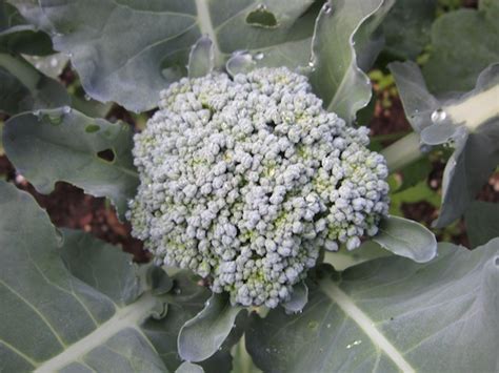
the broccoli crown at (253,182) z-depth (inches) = 19.7
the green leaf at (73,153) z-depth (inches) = 21.3
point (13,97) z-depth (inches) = 23.9
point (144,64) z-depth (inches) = 22.6
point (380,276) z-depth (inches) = 21.3
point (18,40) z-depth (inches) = 23.4
